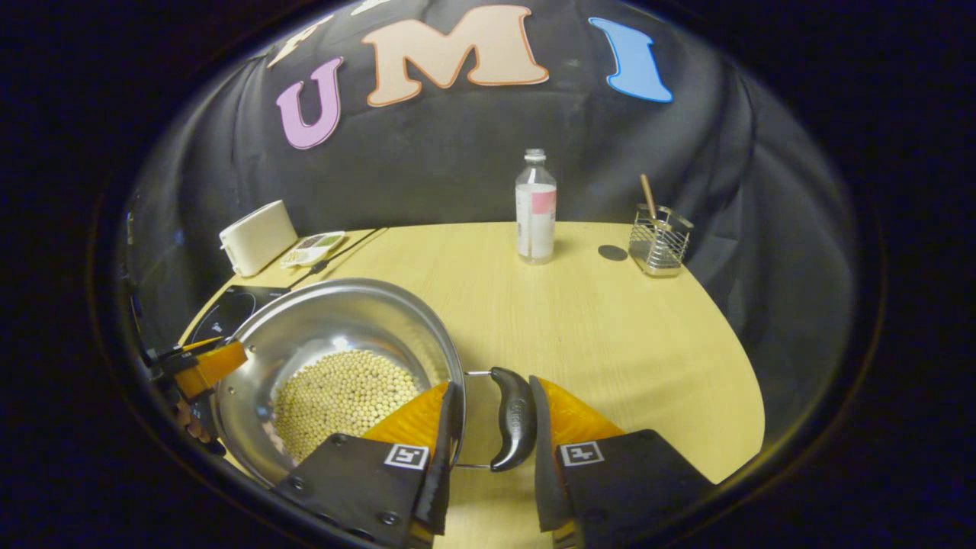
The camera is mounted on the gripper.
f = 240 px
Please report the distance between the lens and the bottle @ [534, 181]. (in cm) Maybe 32.3 centimeters.
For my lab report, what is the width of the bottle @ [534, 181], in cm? That'd be about 6.0 centimeters.
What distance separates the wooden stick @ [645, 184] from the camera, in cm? The camera is 33.1 centimeters from the wooden stick @ [645, 184].
